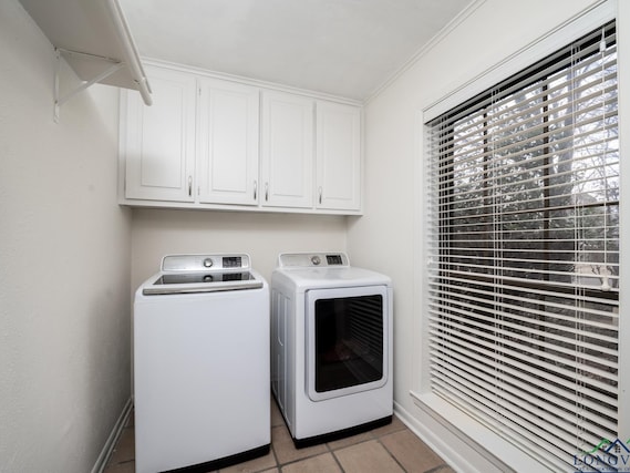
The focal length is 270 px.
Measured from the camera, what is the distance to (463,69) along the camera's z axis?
1475mm

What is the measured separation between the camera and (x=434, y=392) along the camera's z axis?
1713 mm

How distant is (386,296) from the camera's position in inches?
69.3

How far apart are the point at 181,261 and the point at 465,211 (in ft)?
6.12

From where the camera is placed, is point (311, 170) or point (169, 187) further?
point (311, 170)

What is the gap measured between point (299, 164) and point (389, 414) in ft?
6.23

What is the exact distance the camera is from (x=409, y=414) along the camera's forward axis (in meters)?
1.80

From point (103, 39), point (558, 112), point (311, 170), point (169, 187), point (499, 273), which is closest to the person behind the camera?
point (103, 39)

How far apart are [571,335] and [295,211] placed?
1709mm

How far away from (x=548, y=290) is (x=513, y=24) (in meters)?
1.19

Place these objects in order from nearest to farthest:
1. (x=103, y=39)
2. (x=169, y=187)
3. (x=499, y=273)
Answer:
1. (x=103, y=39)
2. (x=499, y=273)
3. (x=169, y=187)

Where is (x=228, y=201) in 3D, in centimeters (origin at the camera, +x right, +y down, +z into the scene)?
(-64, -26, 196)

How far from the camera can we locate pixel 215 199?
193cm

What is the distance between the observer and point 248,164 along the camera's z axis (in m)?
2.00

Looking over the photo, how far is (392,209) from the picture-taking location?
2.00 meters

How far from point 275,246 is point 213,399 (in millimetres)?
1282

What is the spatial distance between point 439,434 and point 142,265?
231 centimetres

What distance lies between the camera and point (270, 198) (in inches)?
81.8

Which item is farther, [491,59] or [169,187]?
[169,187]

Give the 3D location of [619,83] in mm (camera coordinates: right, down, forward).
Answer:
(996, -501, 912)

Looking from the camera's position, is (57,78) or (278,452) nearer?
(57,78)

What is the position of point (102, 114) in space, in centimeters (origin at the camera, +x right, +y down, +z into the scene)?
(-117, -67, 144)

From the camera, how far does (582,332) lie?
102 centimetres
